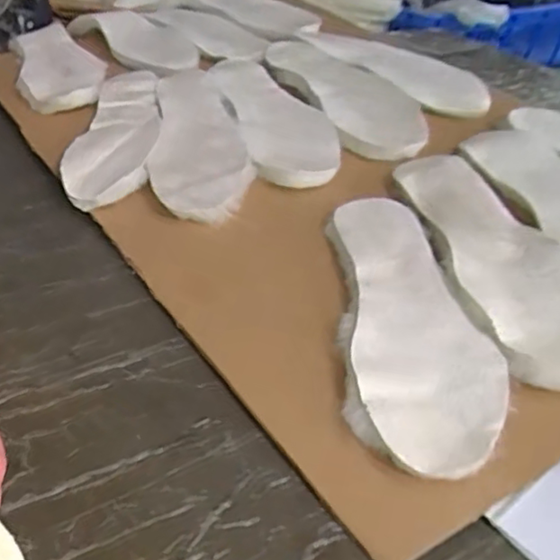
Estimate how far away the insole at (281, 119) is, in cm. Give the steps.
Edges: (249, 61), (314, 187)
Real size ≈ 15.6 cm
Size in the image = √((314 − 249)² + (187 − 61)²) = 142 px
Focal length ≈ 630 px
Depth = focal length × real size ÷ size in the image = 630 × 15.6 ÷ 142 = 69.2 cm
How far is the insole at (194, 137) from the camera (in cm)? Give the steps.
Edges: (166, 76), (219, 224)
Real size ≈ 16.2 cm
Size in the image = √((219 − 166)² + (224 − 76)²) = 157 px
Depth = focal length × real size ÷ size in the image = 630 × 16.2 ÷ 157 = 65.0 cm
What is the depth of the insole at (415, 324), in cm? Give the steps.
Edges: (404, 205), (431, 478)
Real size ≈ 19.7 cm
Size in the image = √((431 − 404)² + (478 − 205)²) = 274 px
Depth = focal length × real size ÷ size in the image = 630 × 19.7 ÷ 274 = 45.3 cm
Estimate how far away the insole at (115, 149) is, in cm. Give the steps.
Edges: (156, 75), (81, 210)
Real size ≈ 16.4 cm
Size in the image = √((156 − 81)² + (210 − 75)²) = 154 px
Depth = focal length × real size ÷ size in the image = 630 × 16.4 ÷ 154 = 67.1 cm
